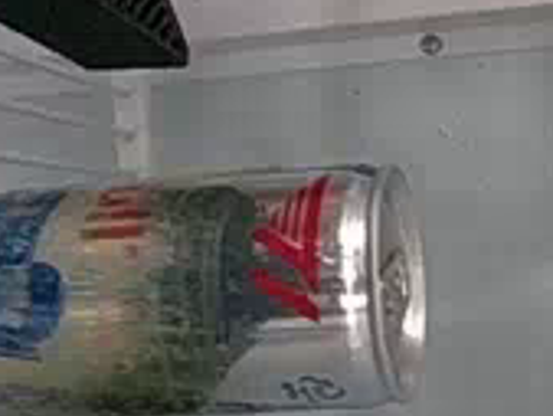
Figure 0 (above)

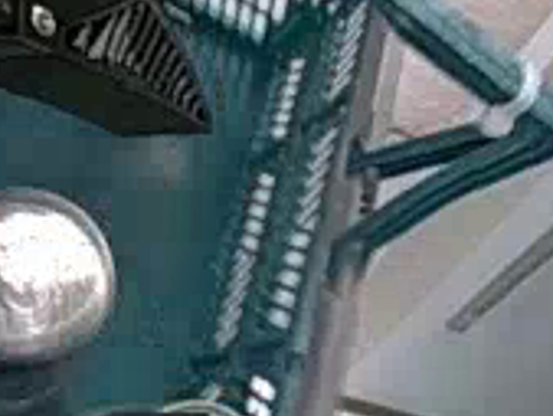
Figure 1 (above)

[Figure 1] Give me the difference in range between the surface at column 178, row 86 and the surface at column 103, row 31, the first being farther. Looks like 26 mm.
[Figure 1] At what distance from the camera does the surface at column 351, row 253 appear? Approximately 224 mm.
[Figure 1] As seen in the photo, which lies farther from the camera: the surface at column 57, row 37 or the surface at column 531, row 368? The surface at column 531, row 368 is deeper.
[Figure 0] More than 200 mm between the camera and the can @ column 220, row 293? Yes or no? No.
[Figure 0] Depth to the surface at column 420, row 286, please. The surface at column 420, row 286 sits about 166 mm away.
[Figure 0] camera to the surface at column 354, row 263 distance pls It's 134 mm away.
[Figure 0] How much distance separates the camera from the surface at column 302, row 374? 141 mm, roughly.
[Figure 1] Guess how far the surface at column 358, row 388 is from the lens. It's roughly 660 mm from the lens.
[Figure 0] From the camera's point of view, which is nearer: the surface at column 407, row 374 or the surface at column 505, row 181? The surface at column 407, row 374, it seems.
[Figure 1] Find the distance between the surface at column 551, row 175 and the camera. 406 mm from the camera.
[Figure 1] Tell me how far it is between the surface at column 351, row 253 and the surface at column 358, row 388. It comes to 465 mm.
